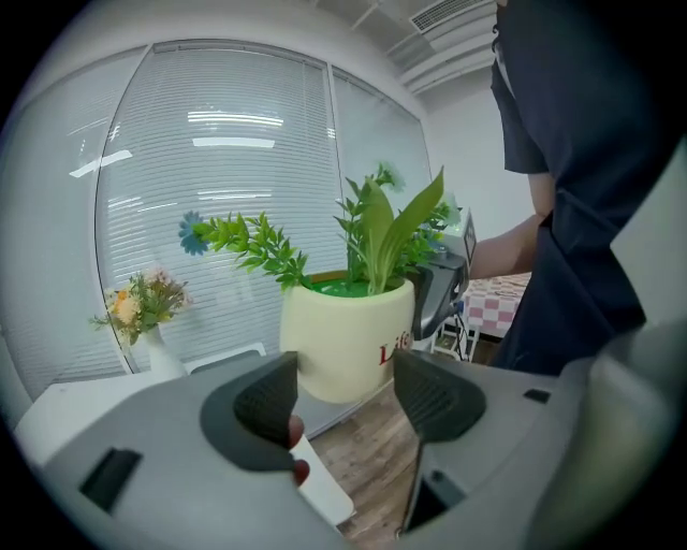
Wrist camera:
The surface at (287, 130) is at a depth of 52 centimetres.
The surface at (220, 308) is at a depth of 48 centimetres.
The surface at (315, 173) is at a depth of 62 centimetres.
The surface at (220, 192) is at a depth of 44 centimetres.
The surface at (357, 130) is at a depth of 71 centimetres.
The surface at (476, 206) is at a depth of 100 centimetres.
